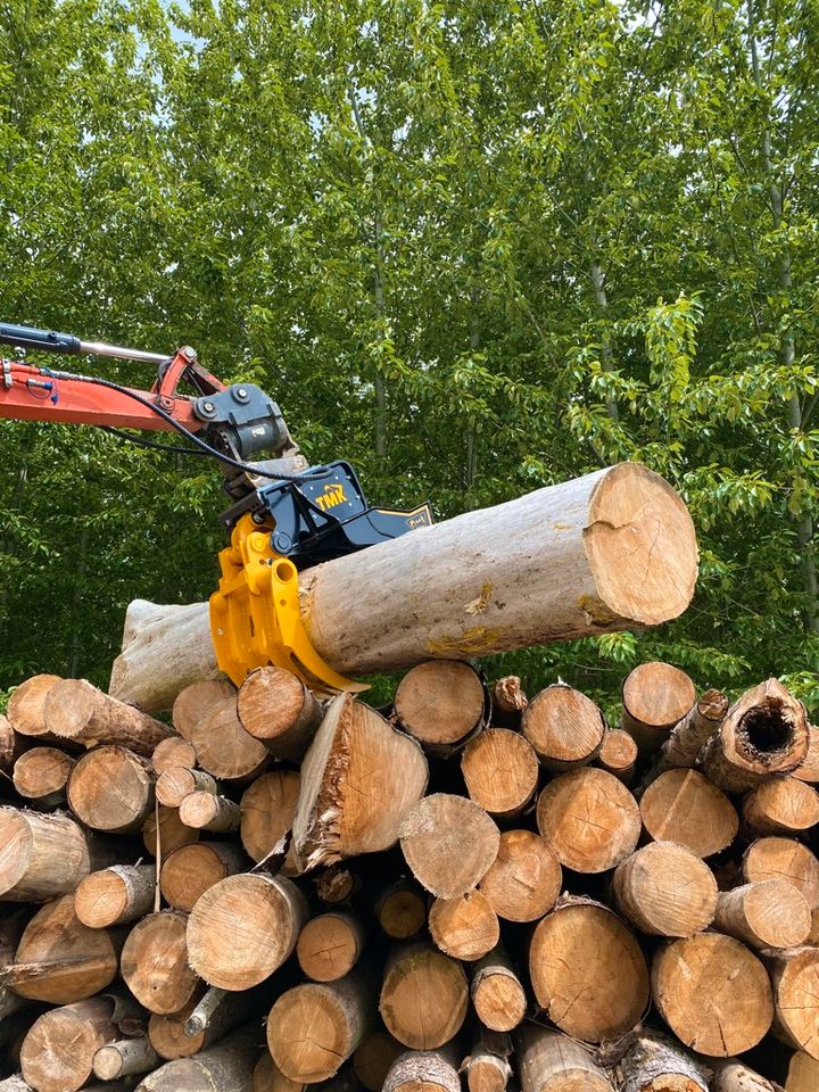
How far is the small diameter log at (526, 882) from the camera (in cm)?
252.9
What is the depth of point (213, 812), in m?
2.63
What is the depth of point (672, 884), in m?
2.33
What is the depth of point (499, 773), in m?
2.61
